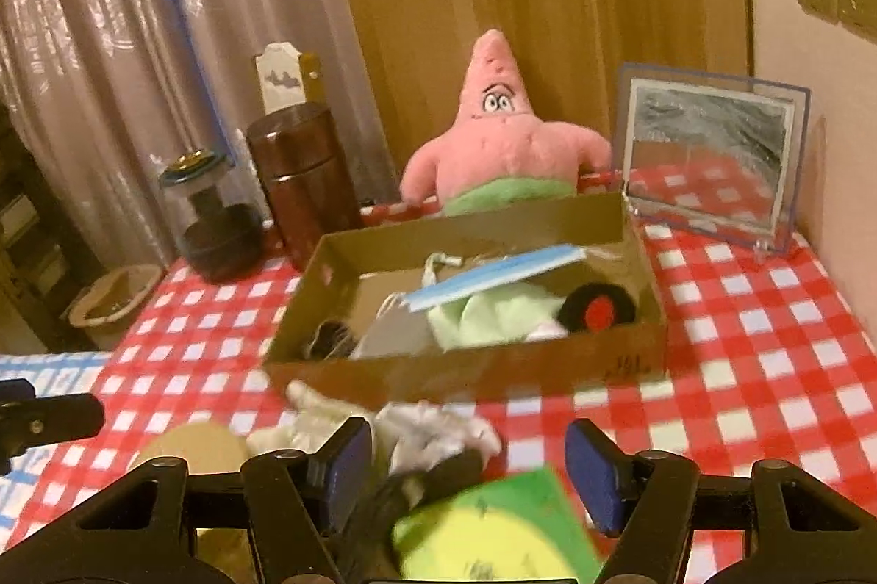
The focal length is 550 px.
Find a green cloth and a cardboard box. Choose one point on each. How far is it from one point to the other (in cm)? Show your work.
Green cloth: at (500, 192), depth: about 57.4 cm
Cardboard box: at (353, 269), depth: about 62.9 cm
Gap across the image: about 18.5 cm
Depth gap = 62.9 - 57.4 = 5.5 cm
Distance = sqrt(gap across the image^2 + depth gap^2) = sqrt(18.5^2 + 5.5^2) = 19.3 cm
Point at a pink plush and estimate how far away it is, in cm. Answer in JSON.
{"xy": [496, 142], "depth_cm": 56.6}
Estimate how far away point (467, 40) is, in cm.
63.1
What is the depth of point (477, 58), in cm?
61.4
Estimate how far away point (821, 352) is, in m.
0.41
